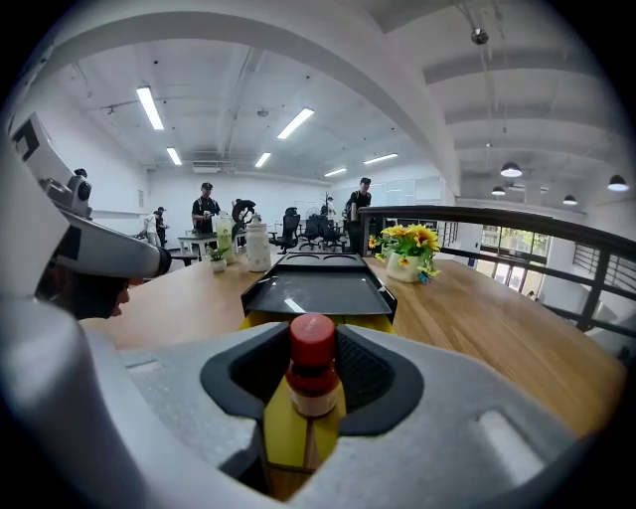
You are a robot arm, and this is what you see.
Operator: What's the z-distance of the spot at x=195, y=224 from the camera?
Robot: I'd estimate 225.9 cm.
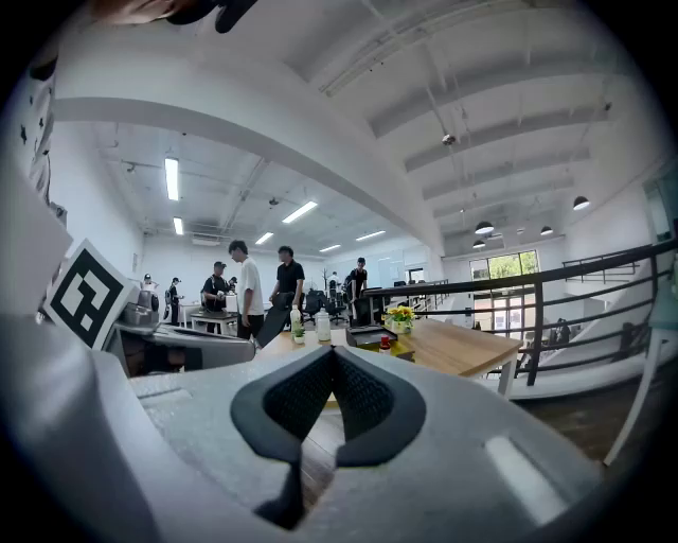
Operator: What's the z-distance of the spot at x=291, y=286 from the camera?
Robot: I'd estimate 232.1 cm.
